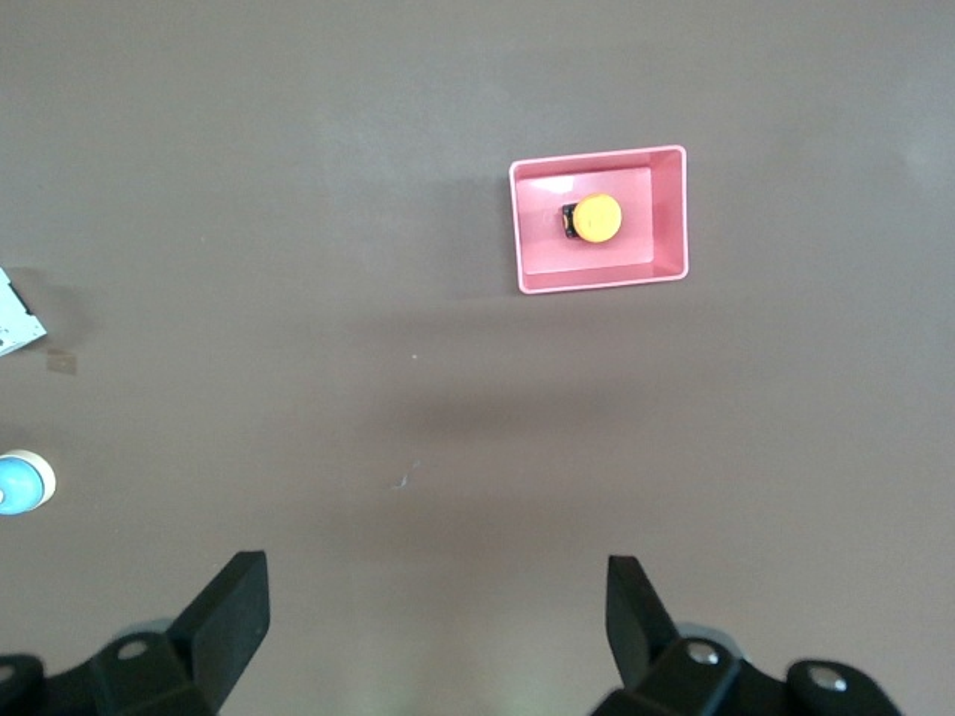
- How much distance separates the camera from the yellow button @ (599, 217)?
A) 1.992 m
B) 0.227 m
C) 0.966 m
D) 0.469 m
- D
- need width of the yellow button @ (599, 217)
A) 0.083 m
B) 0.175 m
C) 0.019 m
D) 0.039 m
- D
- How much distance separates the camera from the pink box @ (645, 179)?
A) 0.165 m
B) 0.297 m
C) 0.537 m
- C
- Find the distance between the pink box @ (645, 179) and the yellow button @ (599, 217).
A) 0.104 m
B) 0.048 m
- A
